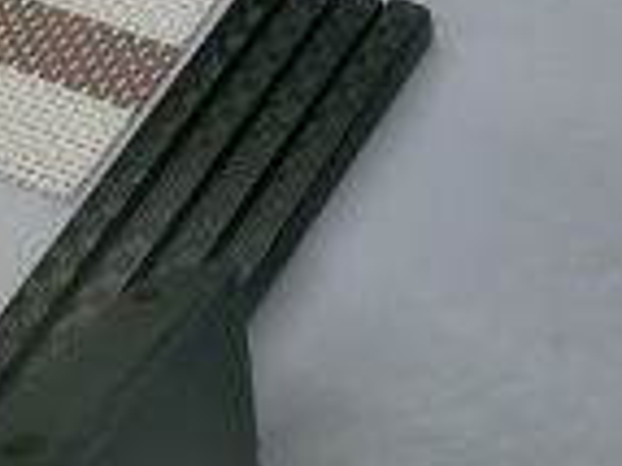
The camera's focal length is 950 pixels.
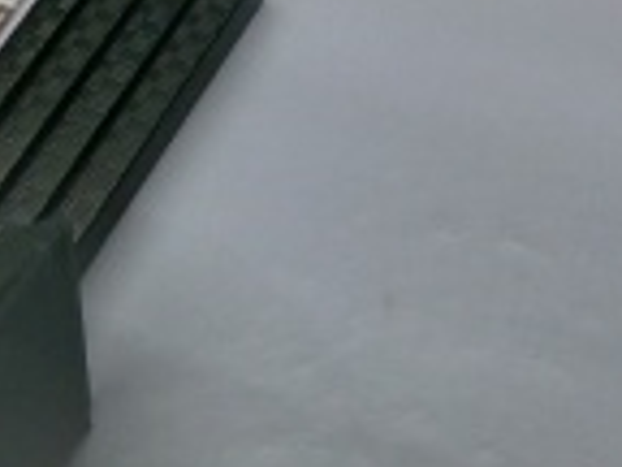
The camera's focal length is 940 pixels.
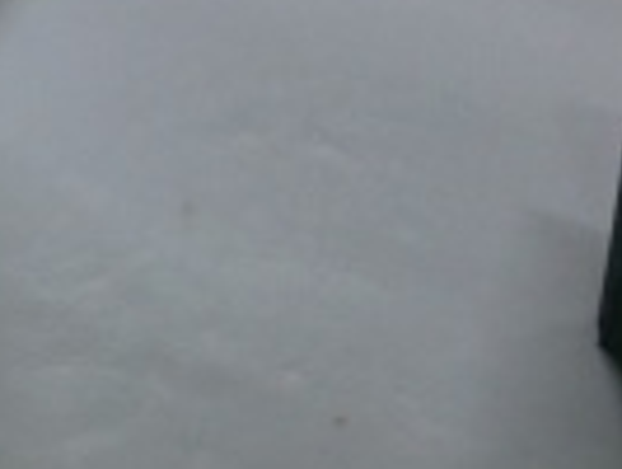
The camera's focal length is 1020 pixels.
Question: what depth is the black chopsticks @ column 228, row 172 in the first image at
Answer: 0.119 m

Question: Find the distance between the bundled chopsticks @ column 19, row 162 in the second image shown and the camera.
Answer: 0.113 m

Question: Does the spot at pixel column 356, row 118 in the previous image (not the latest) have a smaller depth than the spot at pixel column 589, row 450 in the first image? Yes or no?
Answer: no

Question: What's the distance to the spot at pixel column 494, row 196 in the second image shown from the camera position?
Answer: 0.115 m

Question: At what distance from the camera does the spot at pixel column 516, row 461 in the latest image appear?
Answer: 0.105 m

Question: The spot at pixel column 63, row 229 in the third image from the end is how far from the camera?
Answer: 0.126 m

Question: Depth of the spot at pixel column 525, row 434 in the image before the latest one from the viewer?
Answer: 0.101 m

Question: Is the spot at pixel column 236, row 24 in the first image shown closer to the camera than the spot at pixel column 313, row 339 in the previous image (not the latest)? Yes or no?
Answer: no

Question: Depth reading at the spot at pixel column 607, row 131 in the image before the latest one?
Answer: 0.119 m

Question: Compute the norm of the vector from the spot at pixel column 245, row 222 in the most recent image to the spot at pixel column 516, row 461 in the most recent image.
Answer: 0.035 m

